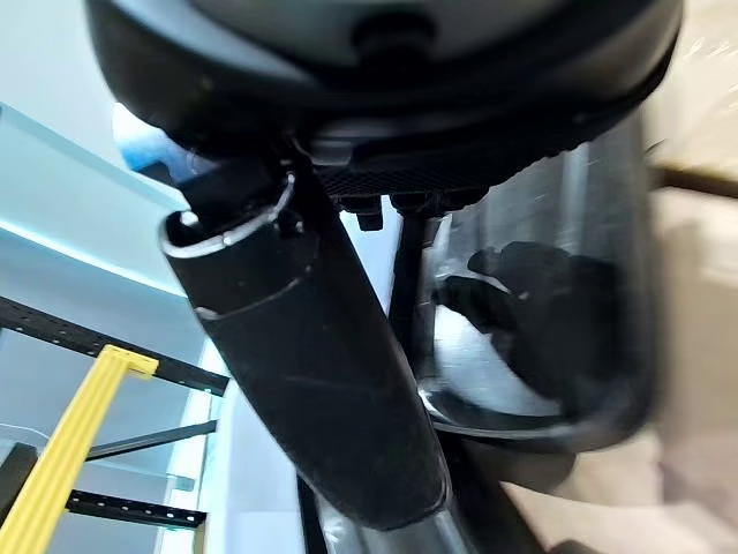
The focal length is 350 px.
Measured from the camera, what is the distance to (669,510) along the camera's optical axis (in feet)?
0.434

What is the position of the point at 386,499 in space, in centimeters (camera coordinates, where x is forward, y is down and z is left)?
(7.7, 4.6, -0.5)

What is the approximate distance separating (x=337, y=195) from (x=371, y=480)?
6.2 cm

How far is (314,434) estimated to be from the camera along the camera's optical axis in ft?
0.224

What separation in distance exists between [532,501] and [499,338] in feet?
0.261

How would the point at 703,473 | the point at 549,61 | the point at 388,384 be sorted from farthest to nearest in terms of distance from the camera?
the point at 703,473 → the point at 388,384 → the point at 549,61

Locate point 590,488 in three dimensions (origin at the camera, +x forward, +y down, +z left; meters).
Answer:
(0.155, 0.089, -0.100)

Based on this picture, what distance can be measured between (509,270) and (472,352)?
0.048m

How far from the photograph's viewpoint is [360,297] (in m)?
0.062

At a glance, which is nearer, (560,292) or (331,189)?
(331,189)

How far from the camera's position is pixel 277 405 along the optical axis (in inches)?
2.52

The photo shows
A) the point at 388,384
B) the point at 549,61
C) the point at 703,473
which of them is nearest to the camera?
the point at 549,61

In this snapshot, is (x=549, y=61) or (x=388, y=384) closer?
(x=549, y=61)

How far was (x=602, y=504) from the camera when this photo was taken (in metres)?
0.149

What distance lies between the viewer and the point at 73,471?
1.553 feet

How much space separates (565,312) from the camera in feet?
0.518

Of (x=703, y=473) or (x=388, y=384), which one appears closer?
(x=388, y=384)

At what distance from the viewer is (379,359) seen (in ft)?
0.214

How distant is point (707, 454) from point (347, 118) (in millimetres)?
179

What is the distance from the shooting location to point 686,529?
0.126m

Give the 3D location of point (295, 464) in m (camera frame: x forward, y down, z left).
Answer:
(0.072, 0.036, 0.015)

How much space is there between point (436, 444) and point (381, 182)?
0.195ft

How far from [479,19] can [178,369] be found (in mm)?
806
